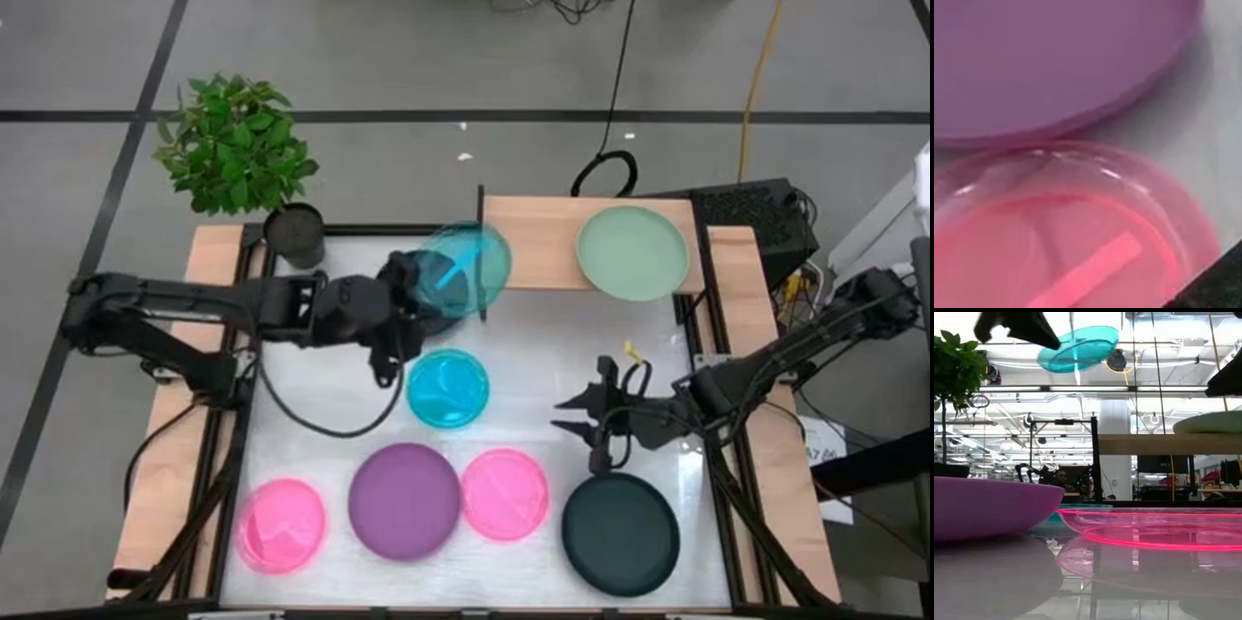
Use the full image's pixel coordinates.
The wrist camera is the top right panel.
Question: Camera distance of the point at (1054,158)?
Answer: 31.2 centimetres

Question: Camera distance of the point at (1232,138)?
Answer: 30.4 centimetres

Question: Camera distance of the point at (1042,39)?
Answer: 37.9 centimetres

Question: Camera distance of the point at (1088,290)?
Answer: 27.1 centimetres

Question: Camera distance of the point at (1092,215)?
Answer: 29.5 centimetres

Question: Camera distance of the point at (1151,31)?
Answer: 35.6 centimetres

